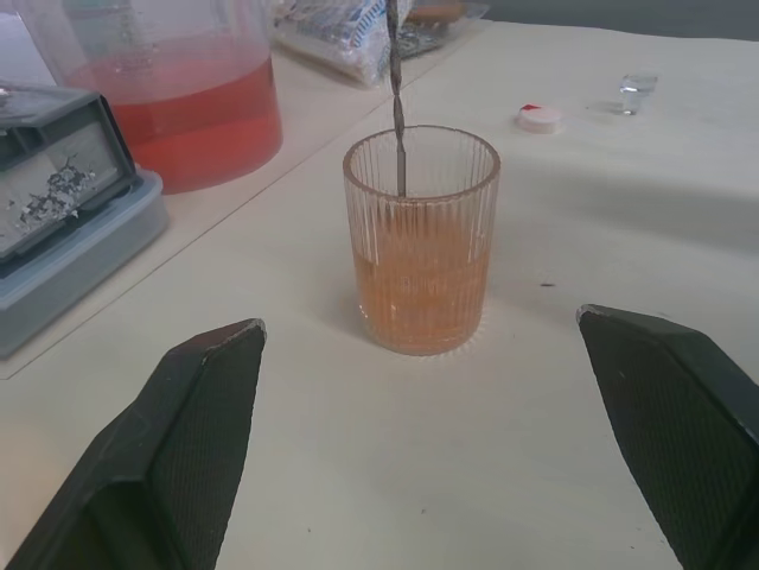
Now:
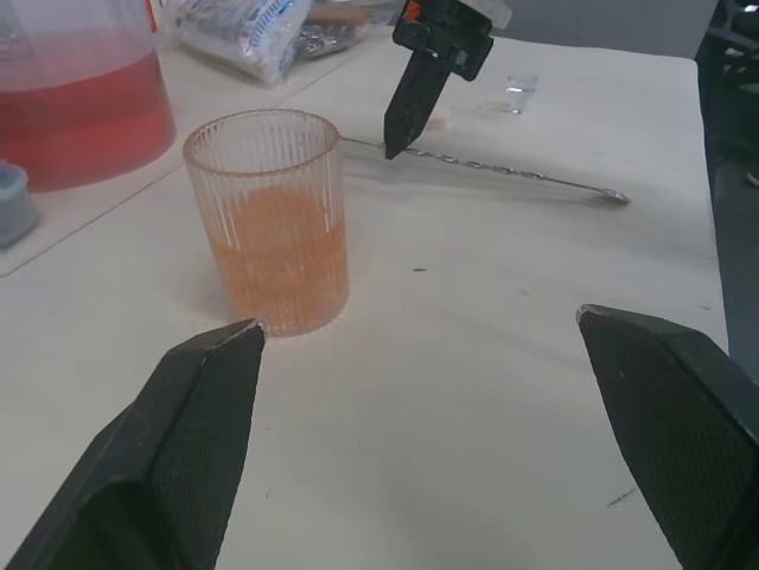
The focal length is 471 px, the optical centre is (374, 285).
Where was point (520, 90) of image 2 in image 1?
[635, 90]
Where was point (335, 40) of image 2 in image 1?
[429, 38]
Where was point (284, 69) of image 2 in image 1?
[381, 69]
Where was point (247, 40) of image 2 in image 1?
[348, 41]
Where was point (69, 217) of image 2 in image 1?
[192, 221]
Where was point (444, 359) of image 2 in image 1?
[584, 385]
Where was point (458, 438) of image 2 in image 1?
[611, 473]
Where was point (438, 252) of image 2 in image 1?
[563, 268]
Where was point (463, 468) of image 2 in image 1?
[620, 506]
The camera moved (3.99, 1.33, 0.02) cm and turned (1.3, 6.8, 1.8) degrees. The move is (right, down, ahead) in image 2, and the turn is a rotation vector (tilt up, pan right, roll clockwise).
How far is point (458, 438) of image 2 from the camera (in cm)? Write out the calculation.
Match in image 1: (611, 473)
Lens distortion: small
With the camera's turn undone = (611, 473) rotated by (-1.3, -6.8, -1.8) degrees = (552, 469)
Shift in x = 552 - 458 = 94 px
Pixels from centre = 552 - 374 = 178 px
Depth = (focal length × move right - pixels from centre × move ahead) / shift = (471 × 3.99 - 178 × 0.02) / 94 = (1879.29 - 3.56) / 94 = 1875.73 / 94 = 20.0 cm
